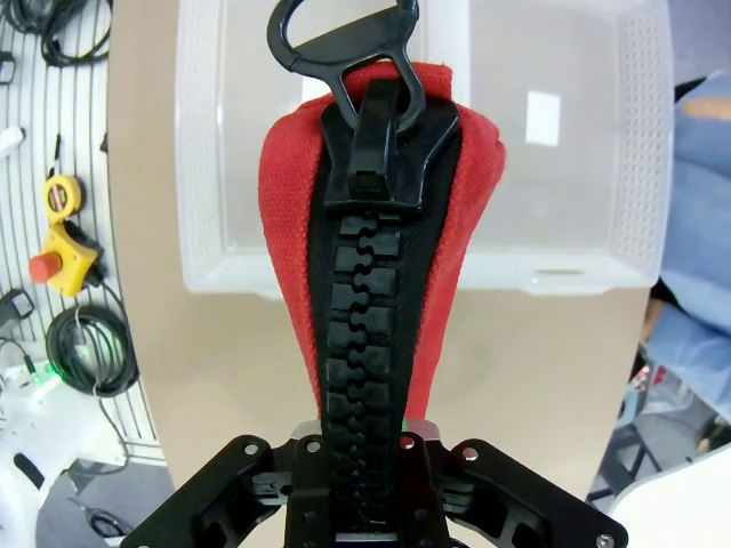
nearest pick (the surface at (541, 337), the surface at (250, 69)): the surface at (250, 69)
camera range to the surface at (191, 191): 30.5 cm
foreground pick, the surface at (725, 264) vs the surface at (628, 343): the surface at (725, 264)
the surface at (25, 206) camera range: 47.8 cm
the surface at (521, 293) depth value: 40.9 cm
